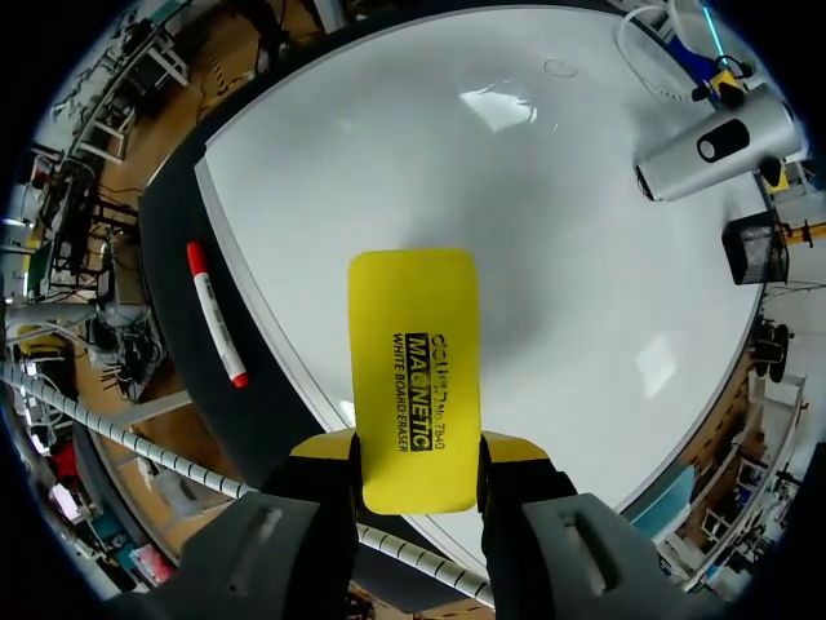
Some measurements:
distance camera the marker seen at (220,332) The camera is 18.1 cm from the marker seen at (220,332).
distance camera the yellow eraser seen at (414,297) The camera is 9.1 cm from the yellow eraser seen at (414,297).
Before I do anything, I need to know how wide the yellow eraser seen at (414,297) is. I'd say 4.2 cm.
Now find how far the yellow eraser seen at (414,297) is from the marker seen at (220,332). Just about 18.7 cm.
